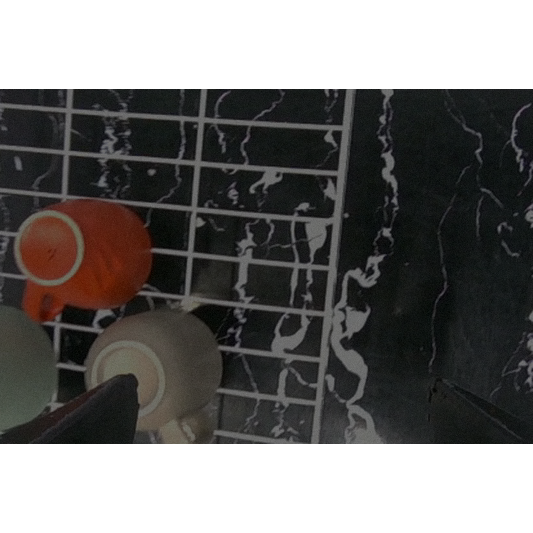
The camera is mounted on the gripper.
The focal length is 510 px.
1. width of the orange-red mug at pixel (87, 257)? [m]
0.071
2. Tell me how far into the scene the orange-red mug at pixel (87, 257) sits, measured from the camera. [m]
0.255
